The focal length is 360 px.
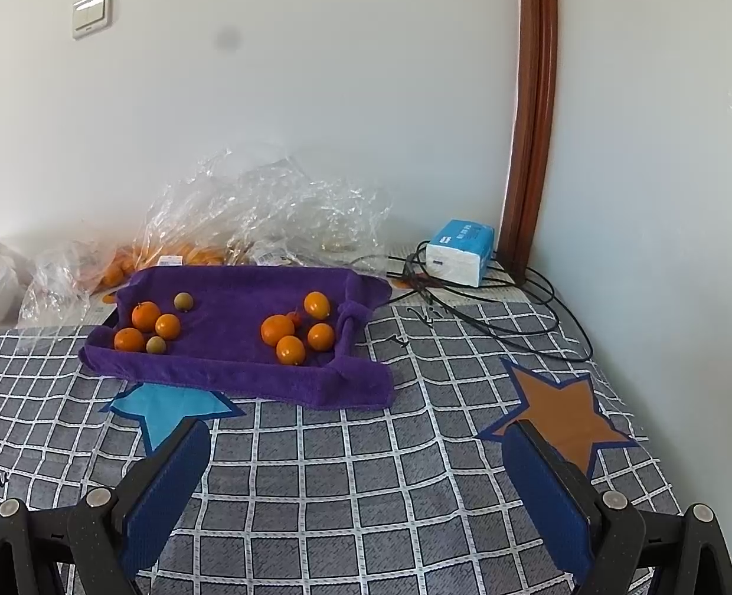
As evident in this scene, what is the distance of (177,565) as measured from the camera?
193mm

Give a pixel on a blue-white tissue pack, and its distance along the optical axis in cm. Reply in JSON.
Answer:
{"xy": [459, 251], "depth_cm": 53.6}

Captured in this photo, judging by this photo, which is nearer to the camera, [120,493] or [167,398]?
[120,493]

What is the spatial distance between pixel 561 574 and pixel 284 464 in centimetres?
25.5

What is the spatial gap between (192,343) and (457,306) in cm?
35.9

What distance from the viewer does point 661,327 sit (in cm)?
34.6

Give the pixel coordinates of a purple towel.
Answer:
[238,355]

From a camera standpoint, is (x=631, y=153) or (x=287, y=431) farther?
(x=631, y=153)

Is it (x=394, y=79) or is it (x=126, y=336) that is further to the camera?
(x=394, y=79)

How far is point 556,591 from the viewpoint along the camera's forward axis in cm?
17.8

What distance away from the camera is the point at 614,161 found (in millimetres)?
406

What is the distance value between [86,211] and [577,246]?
2.986ft

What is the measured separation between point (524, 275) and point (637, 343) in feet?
0.88

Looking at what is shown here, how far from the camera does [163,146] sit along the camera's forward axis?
1.758 ft

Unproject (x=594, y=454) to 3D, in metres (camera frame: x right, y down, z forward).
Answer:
(0.231, 0.153, 0.287)

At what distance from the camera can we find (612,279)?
442 millimetres

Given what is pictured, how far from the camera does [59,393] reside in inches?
12.39

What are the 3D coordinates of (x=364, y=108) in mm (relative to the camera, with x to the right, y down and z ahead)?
(-1, -323, 563)

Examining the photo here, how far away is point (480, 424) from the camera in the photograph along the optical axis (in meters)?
0.33
